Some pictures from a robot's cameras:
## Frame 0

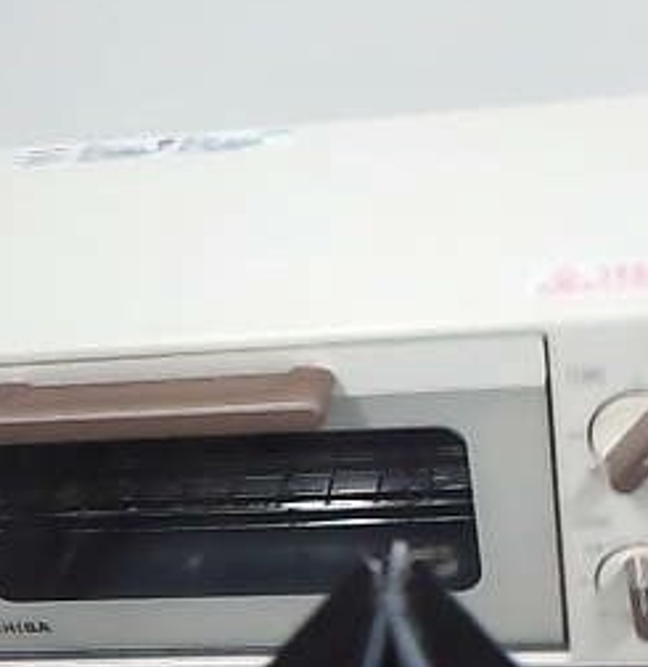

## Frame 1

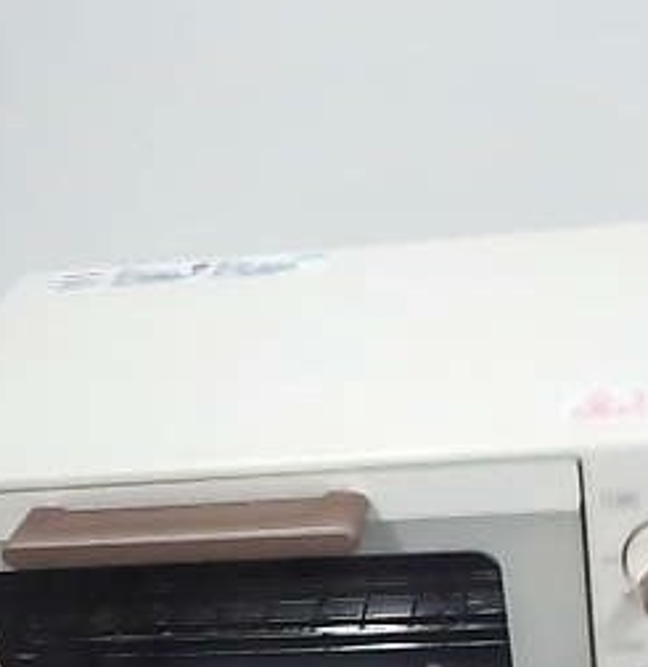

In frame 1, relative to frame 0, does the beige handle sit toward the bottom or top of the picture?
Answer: bottom
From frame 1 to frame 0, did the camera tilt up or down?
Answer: down
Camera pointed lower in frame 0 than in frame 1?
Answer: yes
